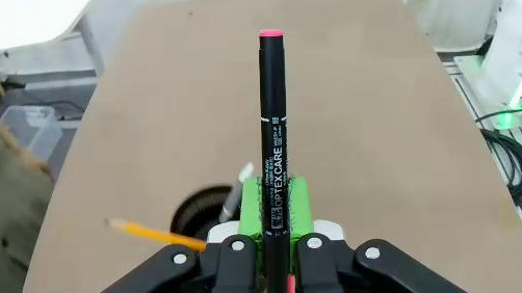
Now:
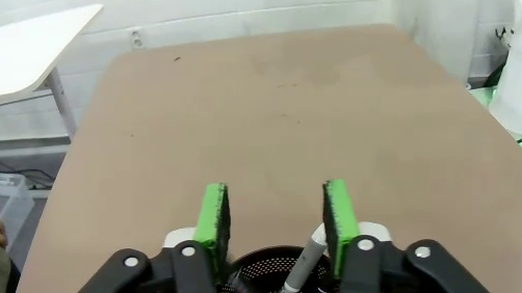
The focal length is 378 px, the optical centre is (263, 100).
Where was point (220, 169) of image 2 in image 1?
[210, 117]
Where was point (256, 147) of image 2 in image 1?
[242, 99]
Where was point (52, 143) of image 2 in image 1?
[81, 76]
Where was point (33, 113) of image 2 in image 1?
[63, 49]
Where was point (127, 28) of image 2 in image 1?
out of view
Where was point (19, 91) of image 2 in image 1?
[49, 40]
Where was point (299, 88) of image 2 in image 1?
[289, 48]
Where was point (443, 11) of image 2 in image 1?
out of view
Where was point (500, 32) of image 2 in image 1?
out of view
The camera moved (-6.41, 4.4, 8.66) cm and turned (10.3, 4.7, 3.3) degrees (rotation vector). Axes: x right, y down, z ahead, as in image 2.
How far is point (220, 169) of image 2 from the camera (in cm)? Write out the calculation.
Match in image 1: (210, 117)
Lens distortion: small
Without the rotation = (210, 117) rotated by (-10.3, -4.7, -3.3) degrees = (179, 191)
Parallax in x = 179 − 220 = -41 px
Pixels from centre = 179 − 263 = -84 px
Depth = (focal length × move right − pixels from centre × move ahead) / parallax = (378 × (-6.41) − (-84) × 8.66) / (-41) = (-2422.98 − (-727.44)) / (-41) = -1695.54 / (-41) = 41.4 cm
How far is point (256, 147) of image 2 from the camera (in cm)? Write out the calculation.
Match in image 1: (242, 99)
Lens distortion: small
Without the rotation = (242, 99) rotated by (-10.3, -4.7, -3.3) degrees = (212, 170)
Parallax in x = 212 − 256 = -44 px
Pixels from centre = 212 − 263 = -51 px
Depth = (focal length × move right − pixels from centre × move ahead) / parallax = (378 × (-6.41) − (-51) × 8.66) / (-44) = (-2422.98 − (-441.66)) / (-44) = -1981.32 / (-44) = 45.0 cm
